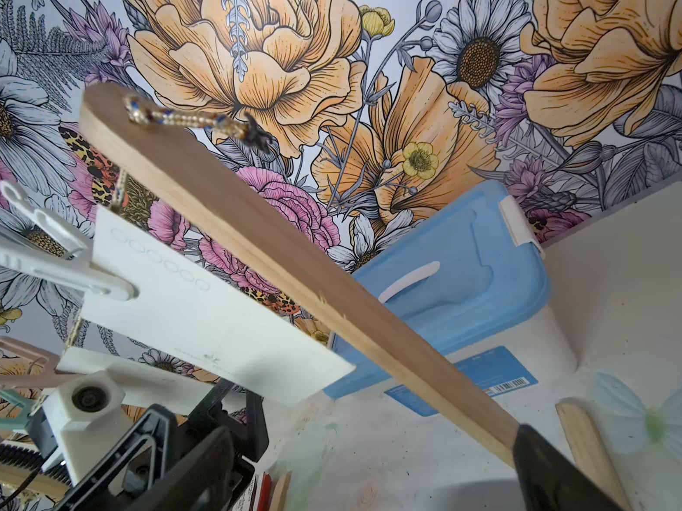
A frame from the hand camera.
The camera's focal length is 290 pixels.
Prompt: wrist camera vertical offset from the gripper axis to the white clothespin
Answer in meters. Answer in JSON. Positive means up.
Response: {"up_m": 0.014}

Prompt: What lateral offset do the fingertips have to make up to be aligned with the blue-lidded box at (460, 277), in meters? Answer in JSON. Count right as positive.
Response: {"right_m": 0.106}

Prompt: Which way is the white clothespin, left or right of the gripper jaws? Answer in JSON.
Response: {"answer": "left"}

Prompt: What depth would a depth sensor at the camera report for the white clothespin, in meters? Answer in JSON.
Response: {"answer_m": 0.162}

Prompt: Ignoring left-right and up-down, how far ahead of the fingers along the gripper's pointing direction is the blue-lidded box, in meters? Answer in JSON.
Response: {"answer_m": 0.251}

